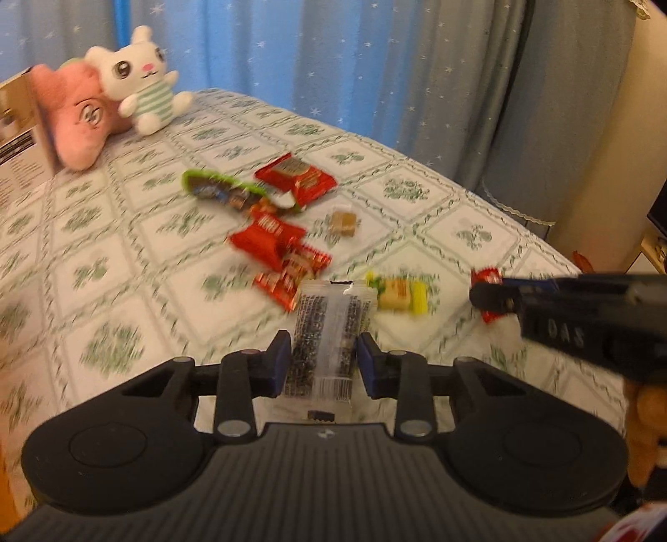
What is the distance between the camera and the surface at <553, 342> in m? Leave out the unit. 0.108
The surface at <219, 156> and the surface at <92, 324>: distance in m? Leave out the unit. 0.243
Give me the depth of the surface at <243, 200>. Measure in m. Leave out the unit. 0.261
Work out which of the surface at <408, 407> and the surface at <92, 324> is closer to the camera. surface at <408, 407>
Can you tell me whether the surface at <584, 314> or the surface at <487, 59> is closer to the camera? surface at <584, 314>
For this image, determine the depth of the surface at <219, 156>. Measure in m. Leave out the unit. 0.344
The surface at <243, 200> and the surface at <408, 407>: distance in m? Leave out the unit. 0.232
